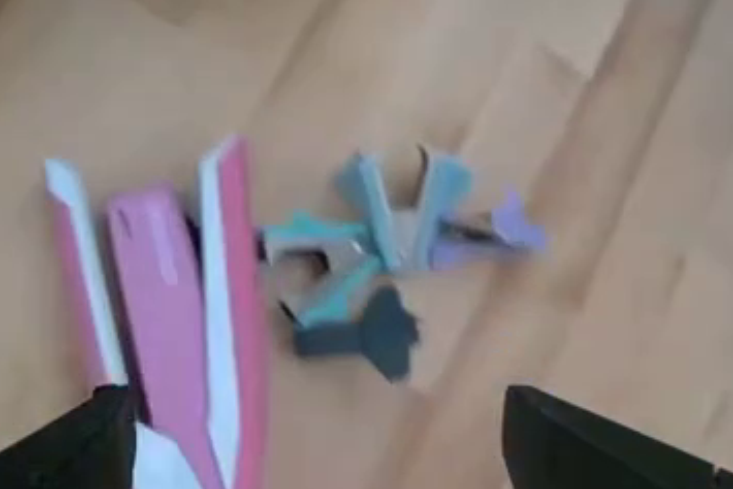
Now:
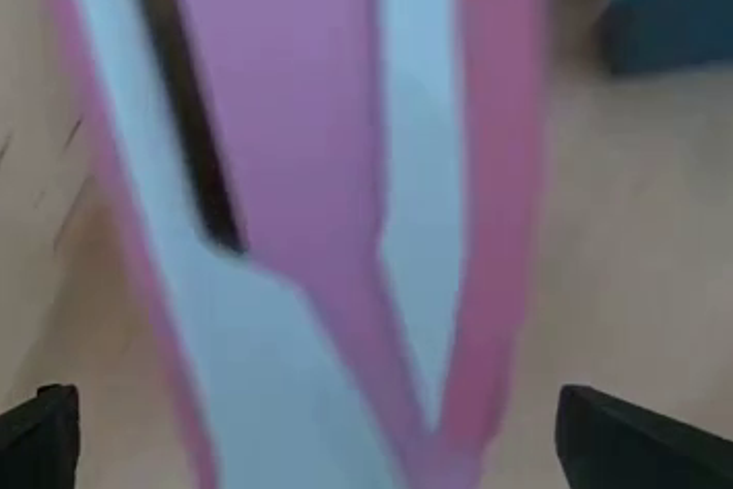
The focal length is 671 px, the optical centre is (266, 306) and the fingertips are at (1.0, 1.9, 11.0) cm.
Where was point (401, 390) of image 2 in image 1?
[218, 486]
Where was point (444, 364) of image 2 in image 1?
[234, 473]
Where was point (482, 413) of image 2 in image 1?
out of view
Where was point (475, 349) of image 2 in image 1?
[246, 466]
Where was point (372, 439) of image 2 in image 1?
out of view
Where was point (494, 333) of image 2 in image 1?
[252, 463]
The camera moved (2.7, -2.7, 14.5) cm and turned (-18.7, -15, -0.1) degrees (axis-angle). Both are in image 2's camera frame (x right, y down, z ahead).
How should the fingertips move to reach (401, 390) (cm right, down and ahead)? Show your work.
Same point in image 1: (218, 486)
Lens distortion: small
Without the rotation = (218, 486) rotated by (18.7, 15, 0.1) degrees = (395, 263)
Shift in y = 263 - 390 = -127 px
Pixels from centre = 263 - 306 = -43 px
Depth = (focal length * move down - pixels from centre * move ahead) / shift = (671 * (-2.7) - (-43) * 14.5) / (-127) = (-1811.7 - (-623.5)) / (-127) = -1188.2 / (-127) = 9.4 cm
Right of the camera = (x - centre x) * depth / focal length = (401 - 266) * 9.4 / 671 = 1.9 cm
Down from the camera = (y - centre y) * depth / focal length = (390 - 306) * 9.4 / 671 = 1.2 cm
Offset = (right, down, depth) - fingertips = (1.9, 1.2, 9.4) - (1.0, 1.9, 11.0) = (0.9, -0.7, -1.6) cm
Between the fingers? maybe
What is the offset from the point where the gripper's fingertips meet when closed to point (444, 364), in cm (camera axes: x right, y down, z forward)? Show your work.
Same point in image 1: (234, 473)
Lens distortion: small
Without the rotation = (234, 473) rotated by (18.7, 15, 0.1) degrees = (412, 251)
Shift in y = 251 - 364 = -113 px
Pixels from centre = 251 - 306 = -55 px
Depth = (focal length * move down - pixels from centre * move ahead) / shift = (671 * (-2.7) - (-55) * 14.5) / (-113) = (-1811.7 - (-797.5)) / (-113) = -1014.2 / (-113) = 9.0 cm
Right of the camera = (x - centre x) * depth / focal length = (444 - 266) * 9.0 / 671 = 2.4 cm
Down from the camera = (y - centre y) * depth / focal length = (364 - 306) * 9.0 / 671 = 0.8 cm
Offset = (right, down, depth) - fingertips = (2.4, 0.8, 9.0) - (1.0, 1.9, 11.0) = (1.4, -1.1, -2.0) cm
Between the fingers? maybe
